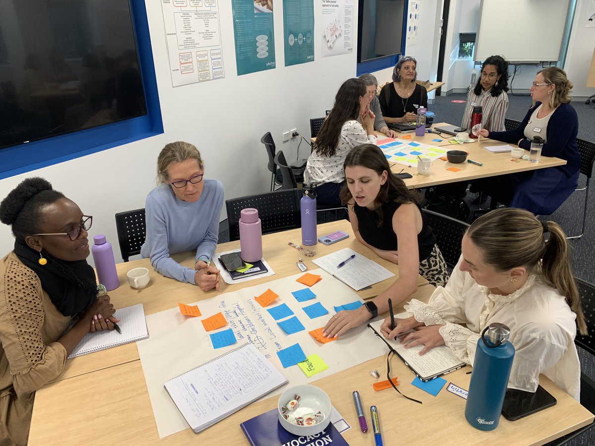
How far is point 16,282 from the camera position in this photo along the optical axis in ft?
4.35

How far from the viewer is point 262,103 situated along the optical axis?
422cm

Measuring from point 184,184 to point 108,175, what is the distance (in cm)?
118

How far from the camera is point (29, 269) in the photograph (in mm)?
1373

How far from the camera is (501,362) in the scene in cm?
99

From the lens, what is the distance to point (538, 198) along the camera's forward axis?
342cm

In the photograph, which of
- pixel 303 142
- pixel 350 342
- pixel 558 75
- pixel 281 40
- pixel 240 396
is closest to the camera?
pixel 240 396

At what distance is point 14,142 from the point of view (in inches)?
93.6

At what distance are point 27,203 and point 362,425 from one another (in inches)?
49.7

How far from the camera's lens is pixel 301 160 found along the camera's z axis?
464cm

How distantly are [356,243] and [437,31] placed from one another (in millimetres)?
8467

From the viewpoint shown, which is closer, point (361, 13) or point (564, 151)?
point (564, 151)

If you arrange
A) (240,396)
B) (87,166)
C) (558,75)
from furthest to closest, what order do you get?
1. (558,75)
2. (87,166)
3. (240,396)

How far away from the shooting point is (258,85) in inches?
162

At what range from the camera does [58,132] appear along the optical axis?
8.52ft

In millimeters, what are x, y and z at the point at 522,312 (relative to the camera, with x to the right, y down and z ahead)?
(677, 270, 1263)

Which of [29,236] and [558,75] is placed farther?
[558,75]

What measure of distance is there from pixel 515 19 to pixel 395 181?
9196mm

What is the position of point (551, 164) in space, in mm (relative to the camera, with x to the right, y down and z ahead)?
(1956, -453, 3242)

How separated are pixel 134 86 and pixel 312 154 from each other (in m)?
1.45

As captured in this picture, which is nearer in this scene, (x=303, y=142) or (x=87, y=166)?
(x=87, y=166)

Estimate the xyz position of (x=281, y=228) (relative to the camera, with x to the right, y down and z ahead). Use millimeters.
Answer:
(-99, 36, 2666)

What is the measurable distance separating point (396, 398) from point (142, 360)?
0.84 m
